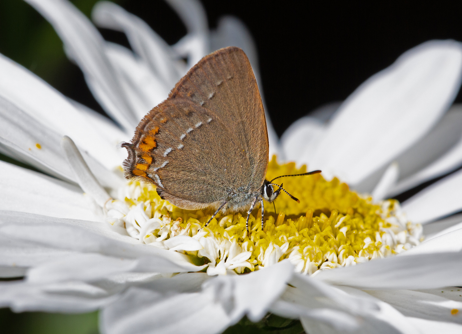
A string stretched from the butterfly at (207, 139) to point (460, 270) would measure 3 cm.
From the lens, point (62, 175) is about 7 cm away.
Seen from the camera, the butterfly at (207, 139) lies at a depth of 7 cm.
The distance from the camera to point (207, 121) is 6 cm.
Along the camera's viewing axis, point (460, 270) is 5 cm out.
The estimated depth of point (213, 122) from the camera is 6 cm.
